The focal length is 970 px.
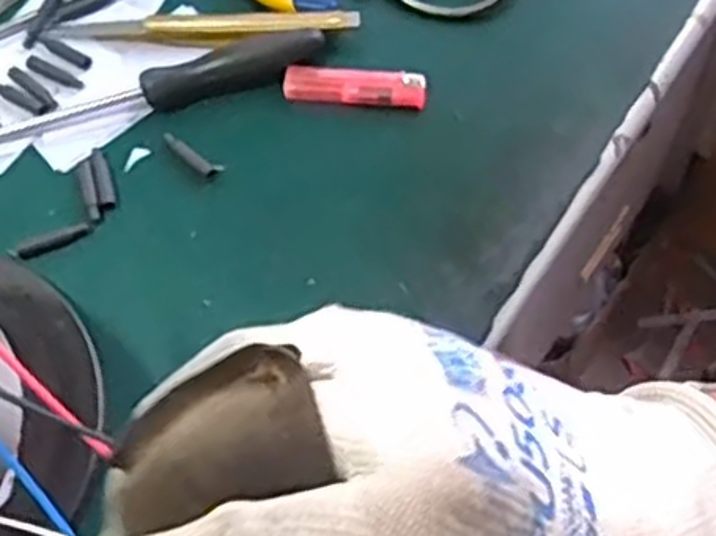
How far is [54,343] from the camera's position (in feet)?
1.560

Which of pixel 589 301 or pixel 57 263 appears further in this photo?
pixel 589 301

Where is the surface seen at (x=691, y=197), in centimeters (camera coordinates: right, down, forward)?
(42.1, -8.9, 120.1)

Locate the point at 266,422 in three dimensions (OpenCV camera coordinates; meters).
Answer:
(-0.017, 0.028, 0.179)

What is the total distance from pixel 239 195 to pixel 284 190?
2.4 centimetres

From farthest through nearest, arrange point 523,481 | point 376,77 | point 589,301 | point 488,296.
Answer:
point 589,301, point 376,77, point 488,296, point 523,481

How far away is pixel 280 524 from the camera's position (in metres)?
0.167

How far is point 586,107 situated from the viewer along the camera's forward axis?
530mm

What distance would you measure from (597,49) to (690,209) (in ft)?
2.392

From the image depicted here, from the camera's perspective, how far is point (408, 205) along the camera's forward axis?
0.519 m

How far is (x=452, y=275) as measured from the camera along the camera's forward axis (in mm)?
494

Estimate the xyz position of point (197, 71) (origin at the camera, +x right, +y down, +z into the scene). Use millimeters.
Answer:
(-90, -111, 546)

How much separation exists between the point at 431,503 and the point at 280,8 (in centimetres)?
45.4

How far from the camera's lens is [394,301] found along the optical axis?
489 millimetres

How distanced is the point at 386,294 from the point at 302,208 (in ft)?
0.227

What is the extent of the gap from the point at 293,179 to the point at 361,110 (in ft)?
0.184

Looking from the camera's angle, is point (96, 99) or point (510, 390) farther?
point (96, 99)

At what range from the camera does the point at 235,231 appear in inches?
20.32

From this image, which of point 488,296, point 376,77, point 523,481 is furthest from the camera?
point 376,77

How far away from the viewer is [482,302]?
19.09 inches

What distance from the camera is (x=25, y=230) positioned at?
20.83 inches

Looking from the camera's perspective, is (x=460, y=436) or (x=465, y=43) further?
(x=465, y=43)

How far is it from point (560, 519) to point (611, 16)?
0.453 metres
